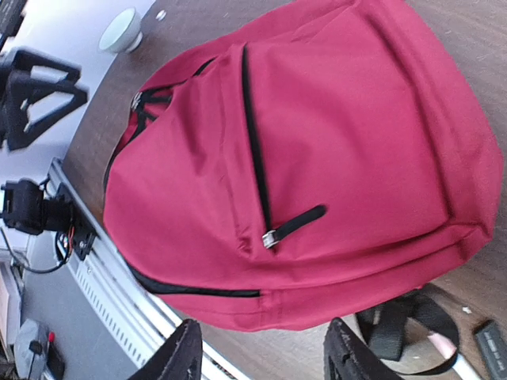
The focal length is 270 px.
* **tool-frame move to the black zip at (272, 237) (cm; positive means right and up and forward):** (1.0, -3.4, 11.5)
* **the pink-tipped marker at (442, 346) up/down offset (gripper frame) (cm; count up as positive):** -11.4
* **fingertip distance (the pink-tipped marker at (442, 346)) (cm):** 20.6
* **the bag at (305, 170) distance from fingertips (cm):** 15.1
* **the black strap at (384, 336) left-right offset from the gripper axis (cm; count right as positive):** 9.5
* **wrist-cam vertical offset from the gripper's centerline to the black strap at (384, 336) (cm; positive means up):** -8.3
